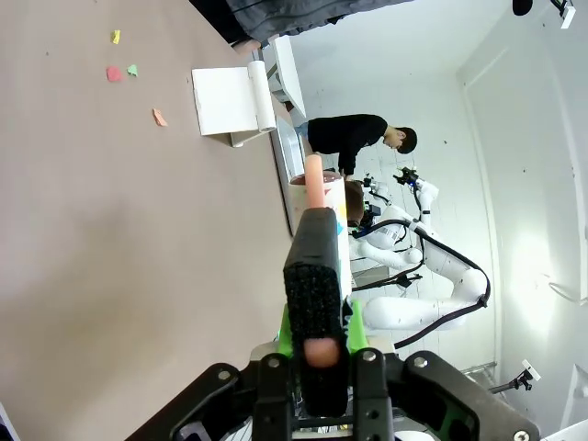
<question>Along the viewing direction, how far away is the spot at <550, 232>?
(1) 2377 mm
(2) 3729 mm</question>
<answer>1</answer>
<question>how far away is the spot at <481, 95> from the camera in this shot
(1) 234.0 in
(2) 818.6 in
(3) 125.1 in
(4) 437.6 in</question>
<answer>3</answer>
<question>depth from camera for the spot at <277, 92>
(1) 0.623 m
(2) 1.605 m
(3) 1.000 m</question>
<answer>2</answer>
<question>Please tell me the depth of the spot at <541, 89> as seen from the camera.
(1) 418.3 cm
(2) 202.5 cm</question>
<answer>2</answer>
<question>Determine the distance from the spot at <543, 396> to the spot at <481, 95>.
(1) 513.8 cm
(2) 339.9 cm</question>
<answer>2</answer>
